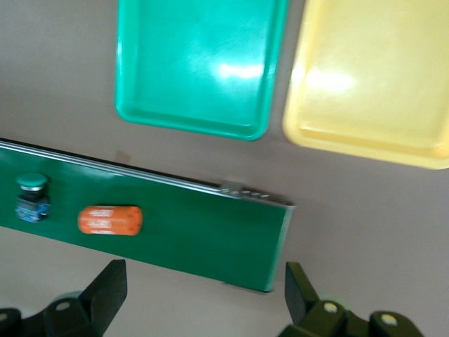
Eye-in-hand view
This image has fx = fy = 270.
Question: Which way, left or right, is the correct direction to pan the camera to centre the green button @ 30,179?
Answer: left

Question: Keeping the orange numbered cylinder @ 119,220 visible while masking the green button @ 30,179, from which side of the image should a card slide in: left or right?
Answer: left

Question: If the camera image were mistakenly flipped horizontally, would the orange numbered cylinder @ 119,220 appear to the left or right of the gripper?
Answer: right

